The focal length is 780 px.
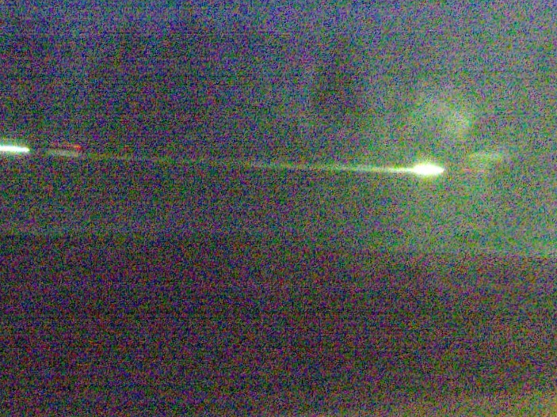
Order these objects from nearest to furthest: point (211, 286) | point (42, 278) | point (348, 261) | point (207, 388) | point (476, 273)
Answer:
point (207, 388), point (42, 278), point (211, 286), point (348, 261), point (476, 273)

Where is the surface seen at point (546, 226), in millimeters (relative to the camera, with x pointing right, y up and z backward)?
(17212, -1278, -54997)

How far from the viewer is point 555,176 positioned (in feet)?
210

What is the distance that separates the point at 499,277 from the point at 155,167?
145 ft

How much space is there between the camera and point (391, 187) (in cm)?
5652

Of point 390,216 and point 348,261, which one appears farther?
point 390,216

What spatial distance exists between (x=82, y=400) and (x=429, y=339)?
8.98 ft

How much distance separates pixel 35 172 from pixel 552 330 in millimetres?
44000

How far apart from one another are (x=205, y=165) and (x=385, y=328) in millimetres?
46866

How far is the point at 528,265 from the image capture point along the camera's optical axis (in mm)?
7509

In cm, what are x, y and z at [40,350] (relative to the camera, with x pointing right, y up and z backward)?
(-109, -62, -343)

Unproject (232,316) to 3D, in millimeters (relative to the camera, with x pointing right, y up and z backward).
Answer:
(-270, -597, -4477)

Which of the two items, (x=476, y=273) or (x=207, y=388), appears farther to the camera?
(x=476, y=273)

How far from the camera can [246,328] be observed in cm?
431

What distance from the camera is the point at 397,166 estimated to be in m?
58.7

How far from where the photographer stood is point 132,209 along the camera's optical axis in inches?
1800

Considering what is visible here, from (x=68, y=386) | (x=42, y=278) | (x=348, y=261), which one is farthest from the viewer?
(x=348, y=261)

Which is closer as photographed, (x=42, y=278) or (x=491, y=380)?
(x=42, y=278)

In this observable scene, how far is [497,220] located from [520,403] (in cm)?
5109

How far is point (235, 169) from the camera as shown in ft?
172

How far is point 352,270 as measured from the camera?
588cm

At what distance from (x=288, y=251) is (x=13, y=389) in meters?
2.86

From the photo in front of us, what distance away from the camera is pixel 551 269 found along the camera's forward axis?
7425 mm
